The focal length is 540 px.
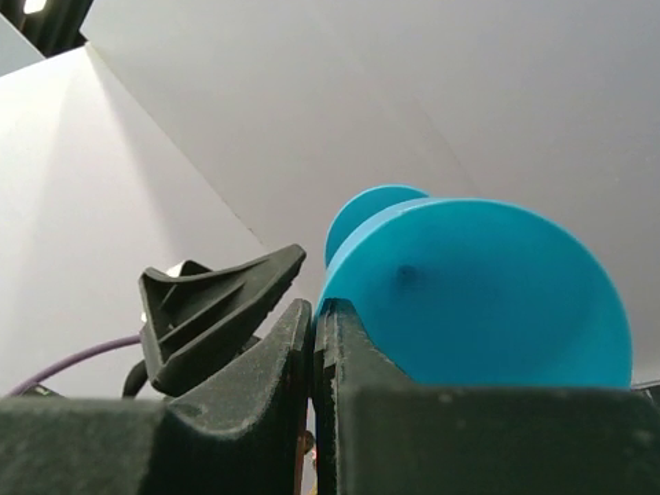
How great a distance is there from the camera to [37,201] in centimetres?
80.8

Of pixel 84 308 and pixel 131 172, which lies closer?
pixel 84 308

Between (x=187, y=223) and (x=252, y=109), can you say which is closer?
(x=252, y=109)

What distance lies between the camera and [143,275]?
30.8 centimetres

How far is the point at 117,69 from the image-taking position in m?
0.971

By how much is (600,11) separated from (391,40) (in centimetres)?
25.0

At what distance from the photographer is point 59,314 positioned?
2.524 ft

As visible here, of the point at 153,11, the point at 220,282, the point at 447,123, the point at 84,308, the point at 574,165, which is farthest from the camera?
the point at 153,11

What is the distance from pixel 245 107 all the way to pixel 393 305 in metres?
0.759

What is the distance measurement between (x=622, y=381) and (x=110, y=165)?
2.929 feet

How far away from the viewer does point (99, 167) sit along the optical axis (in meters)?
0.886

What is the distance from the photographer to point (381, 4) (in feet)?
2.247

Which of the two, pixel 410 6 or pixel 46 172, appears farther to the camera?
pixel 46 172

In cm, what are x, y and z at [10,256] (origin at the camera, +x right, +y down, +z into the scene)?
(-44.5, 1.2, 75.9)

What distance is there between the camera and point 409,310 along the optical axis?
0.566ft

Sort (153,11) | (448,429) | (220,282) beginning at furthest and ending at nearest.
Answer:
(153,11) > (220,282) > (448,429)

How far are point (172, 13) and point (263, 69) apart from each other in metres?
0.176

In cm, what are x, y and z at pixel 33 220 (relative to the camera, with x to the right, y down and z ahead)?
(-43.2, -3.9, 79.6)

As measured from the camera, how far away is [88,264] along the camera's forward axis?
81.8 cm

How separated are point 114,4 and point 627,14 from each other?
766mm

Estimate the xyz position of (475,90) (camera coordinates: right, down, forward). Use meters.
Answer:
(0.185, -0.200, 0.681)

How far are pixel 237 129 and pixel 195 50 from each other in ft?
0.453

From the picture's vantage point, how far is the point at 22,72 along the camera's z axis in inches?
34.20
